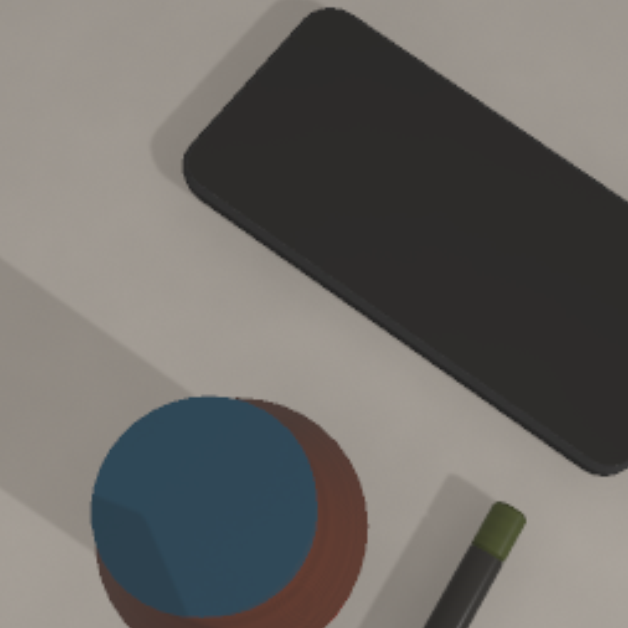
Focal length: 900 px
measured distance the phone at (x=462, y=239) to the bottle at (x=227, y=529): 15.4 cm
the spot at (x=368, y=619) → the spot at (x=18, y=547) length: 9.2 cm
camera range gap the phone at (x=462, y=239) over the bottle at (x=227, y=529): 13.5 cm
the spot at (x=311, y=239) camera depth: 25.9 cm
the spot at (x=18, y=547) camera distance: 24.2 cm
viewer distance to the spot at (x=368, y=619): 23.4 cm
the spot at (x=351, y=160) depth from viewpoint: 26.7 cm
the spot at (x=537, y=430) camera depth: 24.2 cm
